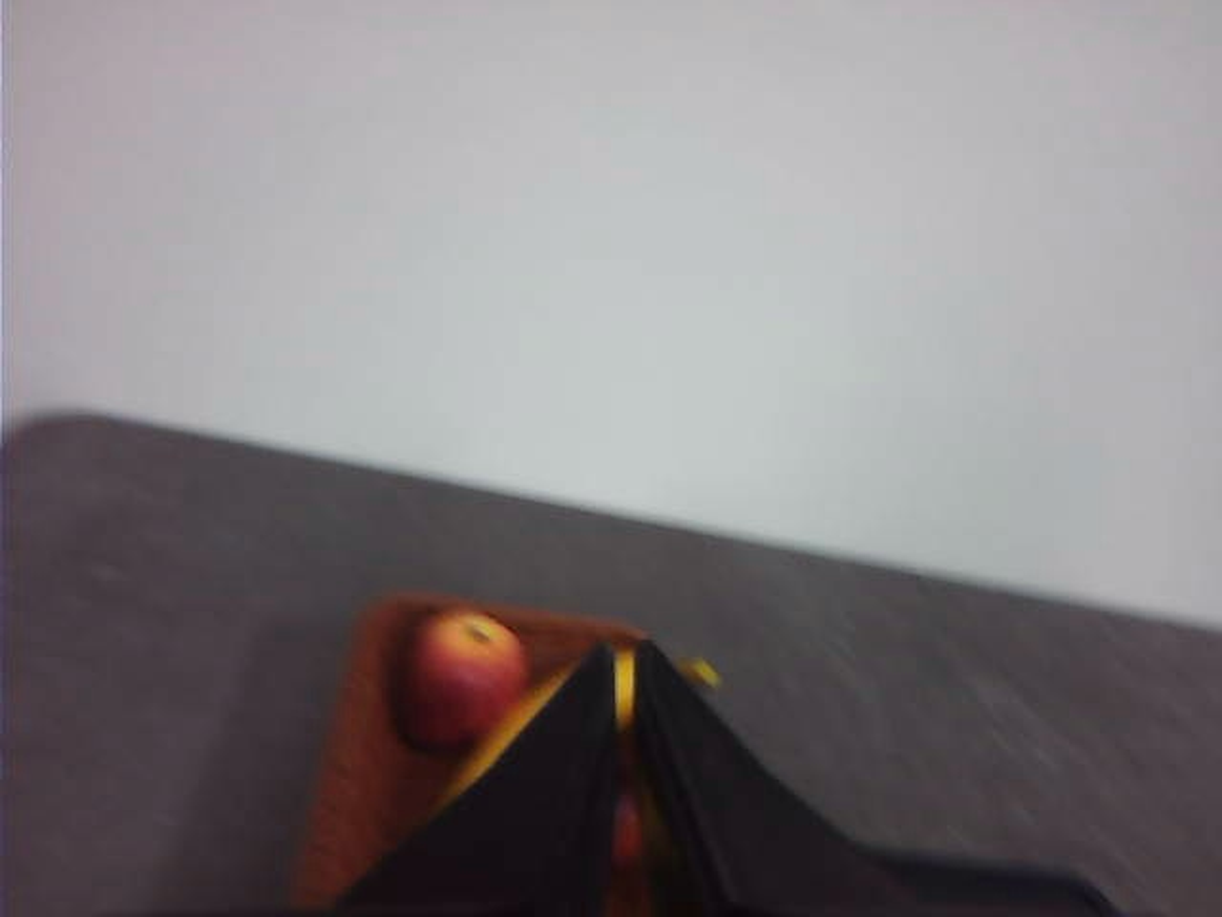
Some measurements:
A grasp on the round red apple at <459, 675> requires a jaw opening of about 82 mm.
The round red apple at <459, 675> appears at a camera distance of 475 mm.
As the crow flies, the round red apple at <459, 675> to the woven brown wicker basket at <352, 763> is 73 mm.
